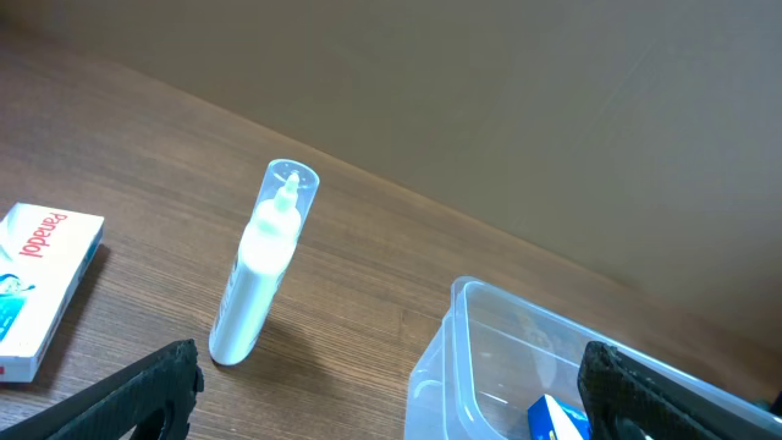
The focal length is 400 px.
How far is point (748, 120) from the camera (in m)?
0.542
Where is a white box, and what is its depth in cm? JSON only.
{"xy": [50, 237], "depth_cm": 24.8}
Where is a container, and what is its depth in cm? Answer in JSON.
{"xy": [501, 359], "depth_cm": 31.3}
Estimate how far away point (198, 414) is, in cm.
22.6
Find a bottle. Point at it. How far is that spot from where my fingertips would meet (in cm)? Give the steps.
Where the fingertips would meet: at (388, 361), depth ≈ 9.5 cm
Bottle: at (288, 188), depth ≈ 22.1 cm
Forward = object depth − fingertip depth = 22.1 − 9.5 = 12.6 cm
Right of the fingertips ≈ -5.7 cm
Down from the fingertips ≈ -5.2 cm
Straight-line distance = √(forward² + right² + down²) = √(12.6² + (-5.7)² + (-5.2)²) = 14.8 cm
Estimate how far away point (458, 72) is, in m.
0.530
